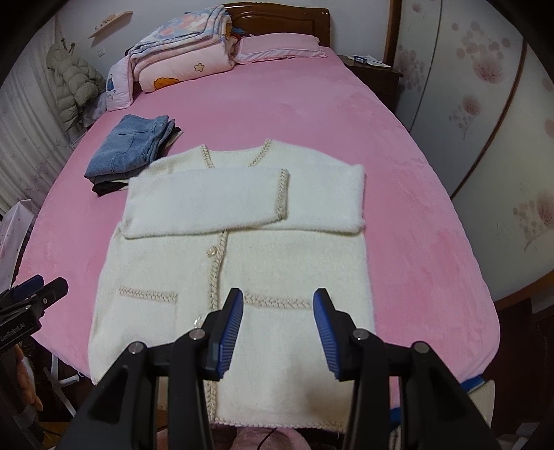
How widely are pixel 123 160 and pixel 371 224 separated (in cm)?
66.1

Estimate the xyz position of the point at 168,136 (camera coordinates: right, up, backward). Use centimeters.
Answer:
(-35.4, 33.1, -55.9)

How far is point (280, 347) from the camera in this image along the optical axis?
0.914 ft

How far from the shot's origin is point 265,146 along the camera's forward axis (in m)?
0.513

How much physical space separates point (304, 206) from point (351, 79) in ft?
3.030

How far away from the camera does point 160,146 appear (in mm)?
536

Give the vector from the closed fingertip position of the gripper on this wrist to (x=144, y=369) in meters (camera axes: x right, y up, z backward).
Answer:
(-0.049, -0.011, 0.075)

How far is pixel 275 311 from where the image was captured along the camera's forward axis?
30.8 centimetres

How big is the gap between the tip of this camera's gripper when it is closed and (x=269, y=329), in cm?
19.3

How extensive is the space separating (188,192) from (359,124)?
21.73 inches

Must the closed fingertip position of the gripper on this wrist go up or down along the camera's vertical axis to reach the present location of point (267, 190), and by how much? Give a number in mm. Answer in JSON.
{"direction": "up", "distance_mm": 136}

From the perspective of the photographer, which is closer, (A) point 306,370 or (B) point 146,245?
(A) point 306,370

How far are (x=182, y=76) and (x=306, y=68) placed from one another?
0.759m

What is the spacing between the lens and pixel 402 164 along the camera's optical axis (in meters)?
0.471

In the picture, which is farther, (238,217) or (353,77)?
(353,77)

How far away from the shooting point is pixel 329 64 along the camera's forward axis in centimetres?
94.8

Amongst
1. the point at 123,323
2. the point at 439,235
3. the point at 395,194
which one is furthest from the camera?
the point at 395,194

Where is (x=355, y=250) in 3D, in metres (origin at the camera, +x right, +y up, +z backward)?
(0.138, -0.022, -0.351)

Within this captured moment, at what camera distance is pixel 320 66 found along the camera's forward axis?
925 mm

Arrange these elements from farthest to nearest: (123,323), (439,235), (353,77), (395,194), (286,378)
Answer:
(353,77)
(395,194)
(439,235)
(123,323)
(286,378)

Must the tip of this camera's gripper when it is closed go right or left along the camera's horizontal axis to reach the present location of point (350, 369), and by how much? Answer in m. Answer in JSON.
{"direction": "right", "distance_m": 0.025}

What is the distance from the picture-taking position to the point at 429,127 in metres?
1.065

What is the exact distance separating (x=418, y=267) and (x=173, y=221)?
0.499 m

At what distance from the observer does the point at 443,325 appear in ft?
0.875

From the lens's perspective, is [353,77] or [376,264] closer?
[376,264]

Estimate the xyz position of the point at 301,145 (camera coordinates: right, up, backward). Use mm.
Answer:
(65, 247, -524)

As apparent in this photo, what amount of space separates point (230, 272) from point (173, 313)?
0.405 feet
